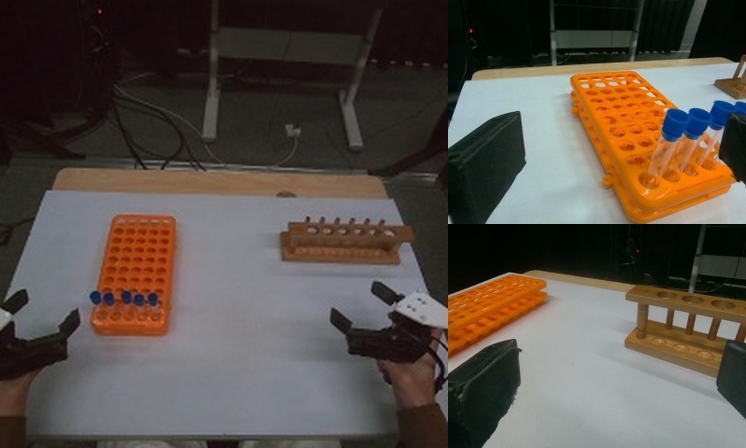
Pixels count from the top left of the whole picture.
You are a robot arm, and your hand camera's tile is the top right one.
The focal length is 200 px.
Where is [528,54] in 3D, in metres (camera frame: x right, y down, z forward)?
(-0.549, -0.460, 1.639)

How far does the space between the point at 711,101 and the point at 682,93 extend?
0.195ft

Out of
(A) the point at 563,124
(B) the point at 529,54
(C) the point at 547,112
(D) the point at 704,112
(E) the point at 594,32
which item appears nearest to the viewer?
(D) the point at 704,112

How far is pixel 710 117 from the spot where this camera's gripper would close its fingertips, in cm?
7.0

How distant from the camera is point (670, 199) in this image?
0.165m

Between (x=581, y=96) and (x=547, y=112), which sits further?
(x=547, y=112)

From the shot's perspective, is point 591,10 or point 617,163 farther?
point 591,10

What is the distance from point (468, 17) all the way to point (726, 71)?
194.1 cm

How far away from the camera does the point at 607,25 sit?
207.1 cm

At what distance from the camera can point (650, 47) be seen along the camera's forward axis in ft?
8.384

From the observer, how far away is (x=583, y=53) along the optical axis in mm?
2335

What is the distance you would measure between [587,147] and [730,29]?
1451mm

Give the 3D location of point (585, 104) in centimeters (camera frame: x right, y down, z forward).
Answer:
(-1.5, -1.1, 27.2)

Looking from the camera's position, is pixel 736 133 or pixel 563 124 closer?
pixel 736 133

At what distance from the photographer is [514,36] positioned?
1.630m

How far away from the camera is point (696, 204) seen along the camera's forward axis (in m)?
0.199

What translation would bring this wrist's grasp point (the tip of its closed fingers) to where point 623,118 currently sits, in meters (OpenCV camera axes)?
(0.021, 0.000, 0.144)

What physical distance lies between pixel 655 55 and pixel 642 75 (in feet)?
7.451

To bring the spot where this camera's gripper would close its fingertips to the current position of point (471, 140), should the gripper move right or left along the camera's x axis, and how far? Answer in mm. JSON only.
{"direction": "left", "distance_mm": 54}

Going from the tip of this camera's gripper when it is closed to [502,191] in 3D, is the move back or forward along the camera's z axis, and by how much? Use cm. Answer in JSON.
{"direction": "back", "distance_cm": 3.8}

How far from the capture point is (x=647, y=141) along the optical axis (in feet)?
0.728

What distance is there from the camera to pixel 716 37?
1.380m

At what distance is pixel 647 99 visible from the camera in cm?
29.2

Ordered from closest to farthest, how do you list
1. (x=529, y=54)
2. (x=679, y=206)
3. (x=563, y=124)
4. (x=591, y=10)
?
(x=679, y=206) < (x=563, y=124) < (x=529, y=54) < (x=591, y=10)

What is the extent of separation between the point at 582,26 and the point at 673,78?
1.691 metres

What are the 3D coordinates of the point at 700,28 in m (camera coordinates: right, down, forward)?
(0.779, -0.631, 1.502)

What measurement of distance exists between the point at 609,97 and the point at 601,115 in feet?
0.157
